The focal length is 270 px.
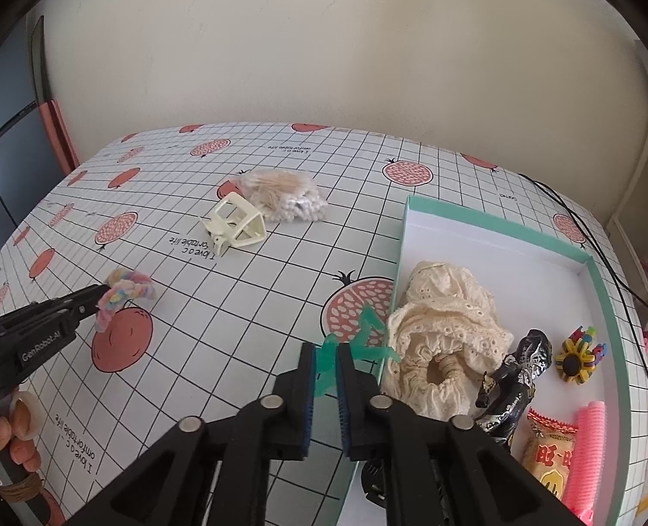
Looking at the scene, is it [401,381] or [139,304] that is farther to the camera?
[139,304]

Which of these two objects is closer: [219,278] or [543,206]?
[219,278]

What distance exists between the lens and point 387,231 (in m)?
0.24

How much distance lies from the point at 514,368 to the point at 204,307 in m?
0.22

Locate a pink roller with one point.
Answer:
(586,447)

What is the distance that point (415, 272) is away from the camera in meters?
0.17

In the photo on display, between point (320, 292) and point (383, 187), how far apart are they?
15.8cm

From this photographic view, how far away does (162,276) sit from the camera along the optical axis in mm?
208

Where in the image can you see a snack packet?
[549,451]

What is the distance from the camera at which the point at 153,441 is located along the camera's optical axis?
0.12m

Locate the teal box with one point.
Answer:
[595, 278]

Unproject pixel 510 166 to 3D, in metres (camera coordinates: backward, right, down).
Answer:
(-0.380, 0.343, -0.186)

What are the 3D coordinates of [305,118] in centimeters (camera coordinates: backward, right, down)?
(-48.1, -3.7, -29.3)

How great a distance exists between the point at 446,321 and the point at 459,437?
2.96 inches

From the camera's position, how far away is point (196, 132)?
1.534ft

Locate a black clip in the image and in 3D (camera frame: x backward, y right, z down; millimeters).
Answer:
(373, 484), at (-88, 23, 100)

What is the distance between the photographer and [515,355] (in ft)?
0.43

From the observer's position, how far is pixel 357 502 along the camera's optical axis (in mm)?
97

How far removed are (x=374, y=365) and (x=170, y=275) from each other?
0.605 ft

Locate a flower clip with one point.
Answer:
(577, 358)

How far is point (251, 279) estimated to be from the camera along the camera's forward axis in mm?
204

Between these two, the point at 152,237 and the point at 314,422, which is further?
the point at 152,237

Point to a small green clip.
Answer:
(352, 343)
